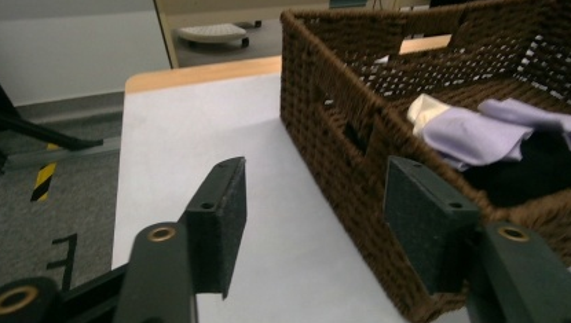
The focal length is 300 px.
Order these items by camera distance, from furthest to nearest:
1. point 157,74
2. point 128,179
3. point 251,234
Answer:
point 157,74, point 128,179, point 251,234

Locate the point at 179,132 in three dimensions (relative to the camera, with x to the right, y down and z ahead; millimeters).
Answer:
(-124, -34, 347)

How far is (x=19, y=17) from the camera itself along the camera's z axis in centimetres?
112.4

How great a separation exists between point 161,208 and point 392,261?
0.20 meters

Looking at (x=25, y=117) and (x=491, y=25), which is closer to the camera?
(x=491, y=25)

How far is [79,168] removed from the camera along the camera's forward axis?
1204 millimetres

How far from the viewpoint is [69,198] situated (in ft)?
3.59

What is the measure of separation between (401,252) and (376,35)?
24.7cm

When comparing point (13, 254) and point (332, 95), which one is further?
point (13, 254)

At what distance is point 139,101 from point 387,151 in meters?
0.34

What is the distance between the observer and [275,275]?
226 mm

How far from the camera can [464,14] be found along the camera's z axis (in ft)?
1.17

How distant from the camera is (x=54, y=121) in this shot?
1.41 meters

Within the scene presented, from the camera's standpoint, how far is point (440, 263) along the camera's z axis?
0.239ft

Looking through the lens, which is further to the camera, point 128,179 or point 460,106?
point 460,106

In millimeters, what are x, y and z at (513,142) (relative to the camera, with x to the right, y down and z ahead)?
(206, -17, 268)

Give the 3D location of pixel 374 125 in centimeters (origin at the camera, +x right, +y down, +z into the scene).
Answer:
(5.5, -2.2, 18.2)

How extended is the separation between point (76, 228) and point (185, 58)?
1.18 m

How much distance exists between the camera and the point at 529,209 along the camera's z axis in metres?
0.12

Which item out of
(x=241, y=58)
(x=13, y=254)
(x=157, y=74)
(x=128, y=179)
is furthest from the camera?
(x=241, y=58)

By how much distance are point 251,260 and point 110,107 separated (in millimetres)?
1529

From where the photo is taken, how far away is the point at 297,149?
32.5 cm

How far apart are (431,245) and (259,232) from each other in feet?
0.62
